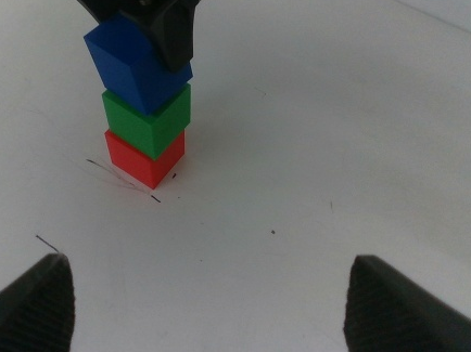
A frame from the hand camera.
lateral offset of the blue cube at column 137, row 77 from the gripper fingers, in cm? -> 3.9 centimetres to the left
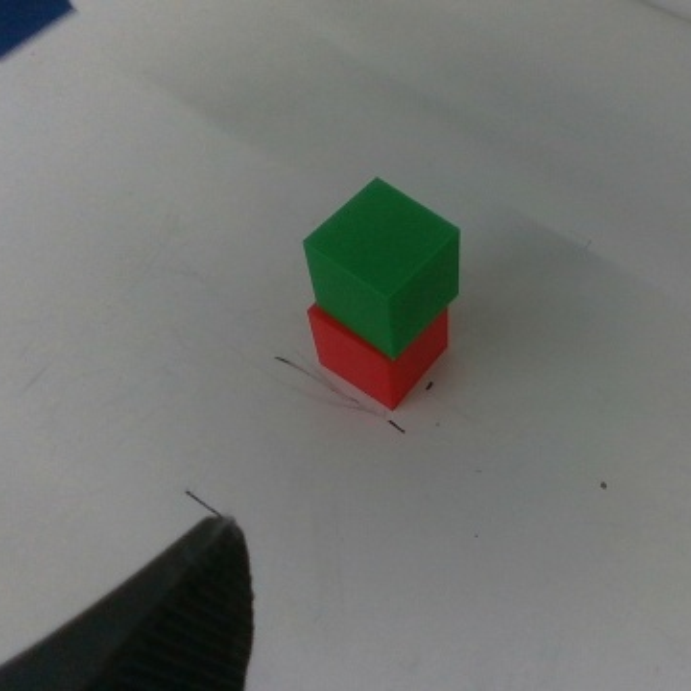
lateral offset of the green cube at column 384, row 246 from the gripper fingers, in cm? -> 3.5 centimetres to the left
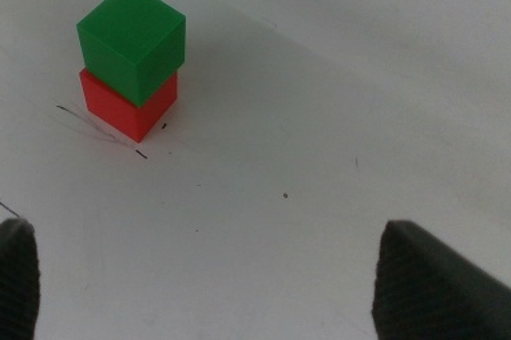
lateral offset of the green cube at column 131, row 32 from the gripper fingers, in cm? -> 3.5 centimetres to the left
